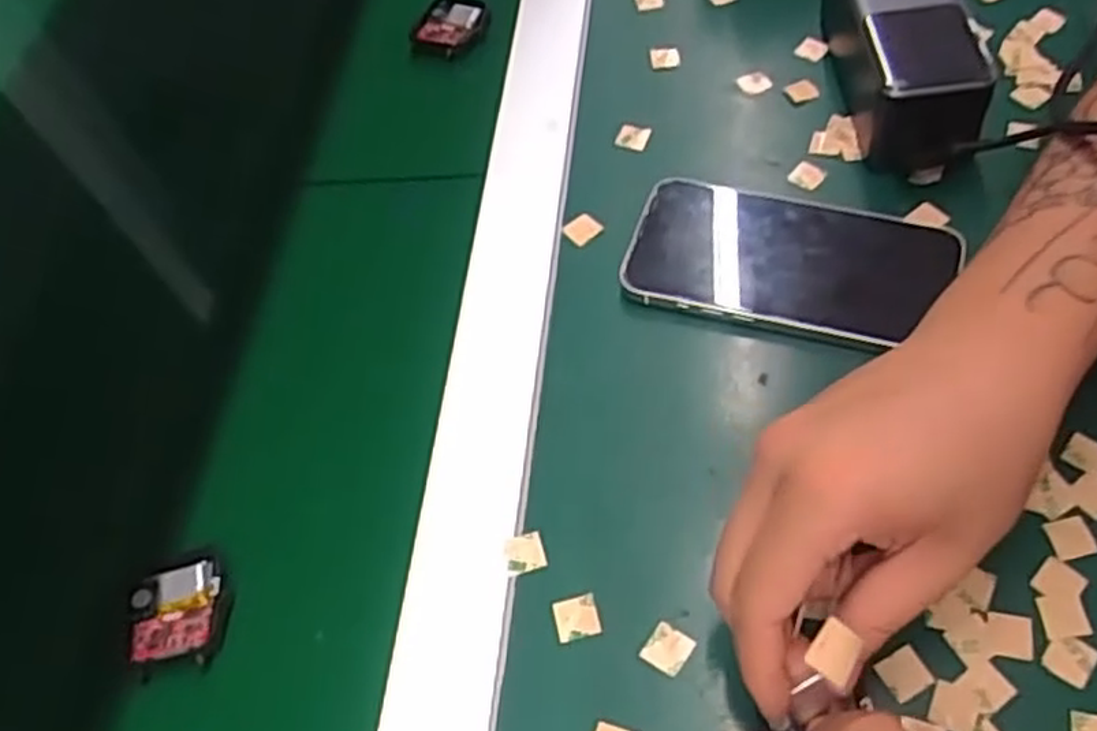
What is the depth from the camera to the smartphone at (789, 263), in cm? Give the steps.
Edges: (633, 234), (941, 294)
Real span parallel to the image plane ≈ 14.2 cm
Apparent span = √((941 - 633)² + (294 - 234)²) = 314 px
Focal length ≈ 910 px
Distance = focal length · real span / apparent span = 910 · 14.2 / 314 = 41.2 cm
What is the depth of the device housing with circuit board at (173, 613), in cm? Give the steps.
Edges: (202, 552), (201, 666)
Real span parallel to the image plane ≈ 4.3 cm
Apparent span = √((202 - 201)² + (666 - 552)²) = 114 px
Distance = focal length · real span / apparent span = 910 · 4.3 / 114 = 34.3 cm
